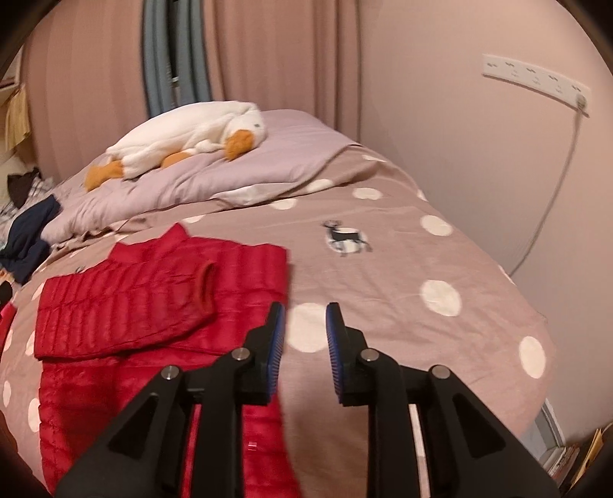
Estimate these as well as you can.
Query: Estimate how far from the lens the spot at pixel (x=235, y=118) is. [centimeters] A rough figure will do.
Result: 69
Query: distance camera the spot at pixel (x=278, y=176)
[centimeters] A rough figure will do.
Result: 54
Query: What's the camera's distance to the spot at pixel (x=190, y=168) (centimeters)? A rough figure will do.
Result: 54
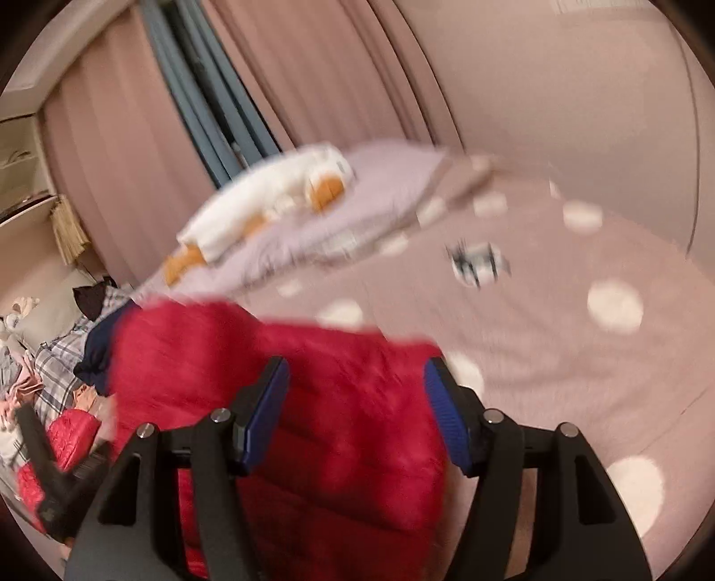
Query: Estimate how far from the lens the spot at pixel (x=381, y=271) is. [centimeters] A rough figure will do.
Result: 41
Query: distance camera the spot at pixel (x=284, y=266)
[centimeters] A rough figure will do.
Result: 54
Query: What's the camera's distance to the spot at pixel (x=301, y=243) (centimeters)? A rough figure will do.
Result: 54
